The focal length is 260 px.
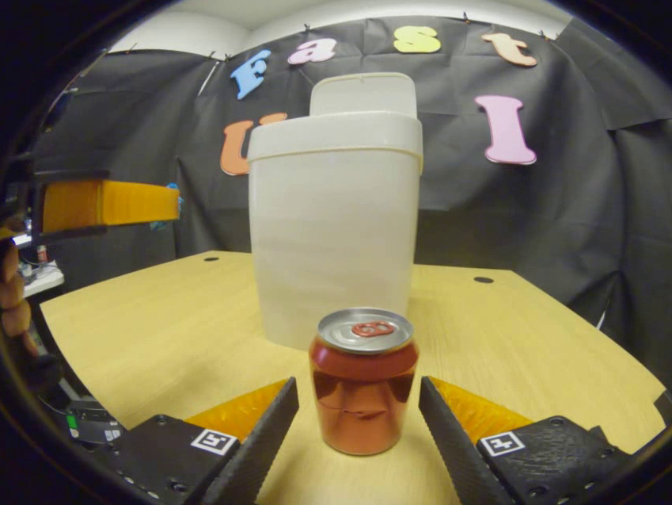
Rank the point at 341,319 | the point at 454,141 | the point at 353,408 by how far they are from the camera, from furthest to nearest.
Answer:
1. the point at 454,141
2. the point at 341,319
3. the point at 353,408

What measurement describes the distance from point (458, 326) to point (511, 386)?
16.3cm

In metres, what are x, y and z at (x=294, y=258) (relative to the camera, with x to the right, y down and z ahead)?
(-0.044, 0.007, 0.265)

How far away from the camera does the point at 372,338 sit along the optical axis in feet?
0.41

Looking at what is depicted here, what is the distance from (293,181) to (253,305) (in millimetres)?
277

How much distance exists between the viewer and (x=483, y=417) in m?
0.07

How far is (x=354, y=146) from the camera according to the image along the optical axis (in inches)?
8.80

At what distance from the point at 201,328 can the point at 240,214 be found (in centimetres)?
71.9

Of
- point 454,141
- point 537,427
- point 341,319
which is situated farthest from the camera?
point 454,141

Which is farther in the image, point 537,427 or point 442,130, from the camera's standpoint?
point 442,130

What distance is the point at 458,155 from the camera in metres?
0.64

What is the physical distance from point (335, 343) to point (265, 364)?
0.580ft

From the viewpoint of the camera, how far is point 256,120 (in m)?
0.90

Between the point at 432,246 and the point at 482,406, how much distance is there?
68.0 centimetres

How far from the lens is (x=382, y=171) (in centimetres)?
22.5

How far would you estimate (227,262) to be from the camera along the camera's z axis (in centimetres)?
78.0

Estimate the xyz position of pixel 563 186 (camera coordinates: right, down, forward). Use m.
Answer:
(0.675, -0.256, 0.509)

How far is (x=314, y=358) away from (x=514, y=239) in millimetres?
746

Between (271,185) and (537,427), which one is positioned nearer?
(537,427)

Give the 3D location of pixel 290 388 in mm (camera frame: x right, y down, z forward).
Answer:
(-29, 87, 125)

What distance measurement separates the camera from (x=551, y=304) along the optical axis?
0.37 metres

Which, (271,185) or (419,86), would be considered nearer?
(271,185)

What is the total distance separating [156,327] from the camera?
314mm
